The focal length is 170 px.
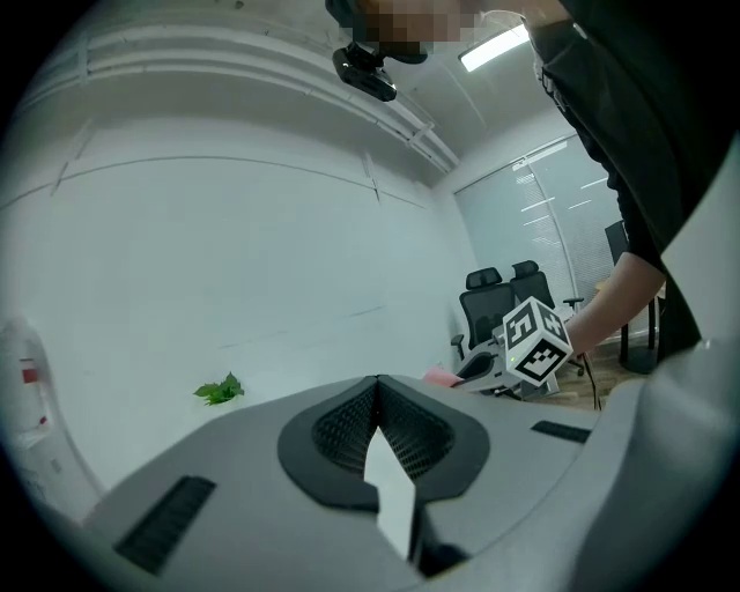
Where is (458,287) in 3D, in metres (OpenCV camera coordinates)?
(1.066, -0.092, 2.007)

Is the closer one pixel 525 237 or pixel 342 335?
pixel 342 335

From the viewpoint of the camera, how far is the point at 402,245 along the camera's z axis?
4.869 feet

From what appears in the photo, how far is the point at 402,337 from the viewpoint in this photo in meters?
1.276

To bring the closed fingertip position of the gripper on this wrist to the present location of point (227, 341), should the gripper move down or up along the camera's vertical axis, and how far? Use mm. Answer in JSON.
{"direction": "down", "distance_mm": 154}

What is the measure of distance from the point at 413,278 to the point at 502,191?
1.612 meters

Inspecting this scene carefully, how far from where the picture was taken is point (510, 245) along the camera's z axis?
170.0 cm

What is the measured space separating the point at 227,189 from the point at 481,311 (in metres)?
2.080

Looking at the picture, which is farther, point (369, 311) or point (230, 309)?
point (369, 311)

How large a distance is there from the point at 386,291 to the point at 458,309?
112.2 cm

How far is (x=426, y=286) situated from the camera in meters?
1.578

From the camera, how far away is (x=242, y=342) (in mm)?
671

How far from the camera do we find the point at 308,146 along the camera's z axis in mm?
1064

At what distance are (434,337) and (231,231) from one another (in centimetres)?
165.5

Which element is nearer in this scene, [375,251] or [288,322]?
[288,322]

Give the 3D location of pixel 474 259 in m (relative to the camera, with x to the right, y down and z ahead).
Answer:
(1.317, -0.450, 2.017)

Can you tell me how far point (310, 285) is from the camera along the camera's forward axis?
3.043ft

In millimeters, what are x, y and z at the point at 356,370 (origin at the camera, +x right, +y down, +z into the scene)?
(-87, 455, 996)

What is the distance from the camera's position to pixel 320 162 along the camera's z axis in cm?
111.3

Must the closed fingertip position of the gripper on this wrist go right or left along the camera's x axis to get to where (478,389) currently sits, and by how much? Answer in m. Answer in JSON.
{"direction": "right", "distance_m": 0.154}

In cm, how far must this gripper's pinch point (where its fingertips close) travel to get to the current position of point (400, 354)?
120.5

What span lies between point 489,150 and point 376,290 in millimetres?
2274

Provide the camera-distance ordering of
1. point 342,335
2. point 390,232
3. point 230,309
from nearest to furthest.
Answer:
point 230,309 → point 342,335 → point 390,232

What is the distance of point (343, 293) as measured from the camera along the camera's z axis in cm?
104.6

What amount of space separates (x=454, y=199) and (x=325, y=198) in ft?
5.914

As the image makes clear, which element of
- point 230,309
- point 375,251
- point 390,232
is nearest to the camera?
point 230,309

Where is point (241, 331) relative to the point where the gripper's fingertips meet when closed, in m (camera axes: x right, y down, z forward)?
(-0.599, 0.113, 0.569)
